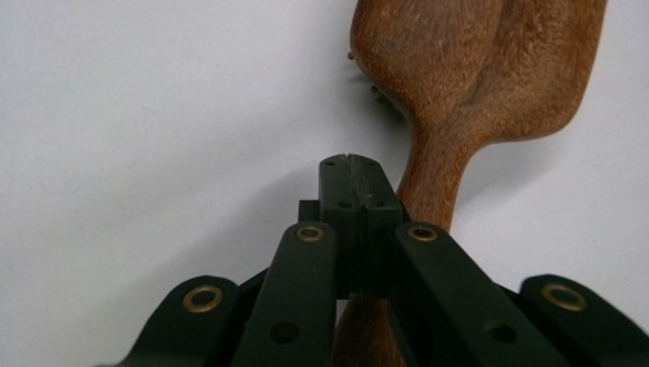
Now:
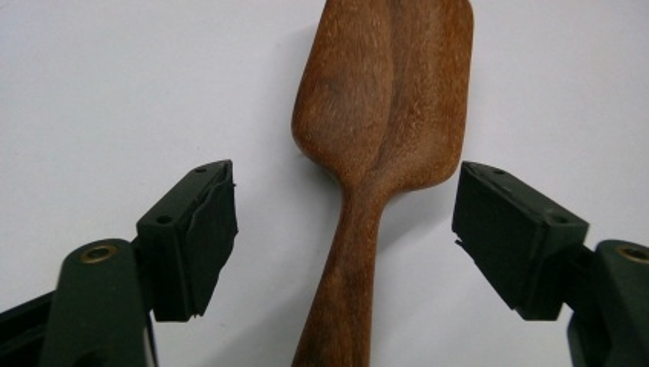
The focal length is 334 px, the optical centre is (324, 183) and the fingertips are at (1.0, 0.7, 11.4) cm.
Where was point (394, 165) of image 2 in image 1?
[495, 102]
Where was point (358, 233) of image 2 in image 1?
[434, 191]
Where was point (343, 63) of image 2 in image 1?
out of view
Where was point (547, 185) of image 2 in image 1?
out of view
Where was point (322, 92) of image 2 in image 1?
out of view
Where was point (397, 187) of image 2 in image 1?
[493, 133]
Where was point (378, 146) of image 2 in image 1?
[477, 71]
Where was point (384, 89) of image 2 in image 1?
out of view
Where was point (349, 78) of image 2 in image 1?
out of view
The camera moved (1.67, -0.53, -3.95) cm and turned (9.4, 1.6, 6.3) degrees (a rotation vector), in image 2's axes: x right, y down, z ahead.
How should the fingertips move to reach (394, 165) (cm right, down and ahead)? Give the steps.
In image 1: (495, 102)
Lens distortion: small
Corrected for the turn = (495, 102) rotated by (-9.4, -1.6, -6.3) degrees = (472, 142)
Parallax in x = 472 - 394 = 78 px
Pixels from centre = 472 - 324 = 148 px
Depth = (focal length * move right - pixels from centre * move ahead) / parallax = (334 * 1.67 - 148 * (-3.95)) / 78 = (557.78 - (-584.6)) / 78 = 1142.38 / 78 = 14.6 cm
Right of the camera = (x - centre x) * depth / focal length = (394 - 324) * 14.6 / 334 = 3.1 cm
Down from the camera = (y - centre y) * depth / focal length = (165 - 183) * 14.6 / 334 = -0.8 cm
Offset = (right, down, depth) - fingertips = (3.1, -0.8, 14.6) - (1.0, 0.7, 11.4) = (2.1, -1.5, 3.2) cm
Between the fingers? no
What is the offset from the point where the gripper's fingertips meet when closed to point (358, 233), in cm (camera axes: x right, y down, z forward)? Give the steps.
In image 1: (434, 191)
Lens distortion: small
Corrected for the turn = (434, 191) rotated by (-9.4, -1.6, -6.3) degrees = (429, 234)
Parallax in x = 429 - 358 = 71 px
Pixels from centre = 429 - 324 = 105 px
Depth = (focal length * move right - pixels from centre * move ahead) / parallax = (334 * 1.67 - 105 * (-3.95)) / 71 = (557.78 - (-414.75)) / 71 = 972.53 / 71 = 13.7 cm
Right of the camera = (x - centre x) * depth / focal length = (358 - 324) * 13.7 / 334 = 1.4 cm
Down from the camera = (y - centre y) * depth / focal length = (233 - 183) * 13.7 / 334 = 2.1 cm
Offset = (right, down, depth) - fingertips = (1.4, 2.1, 13.7) - (1.0, 0.7, 11.4) = (0.4, 1.4, 2.3) cm
Between the fingers? no
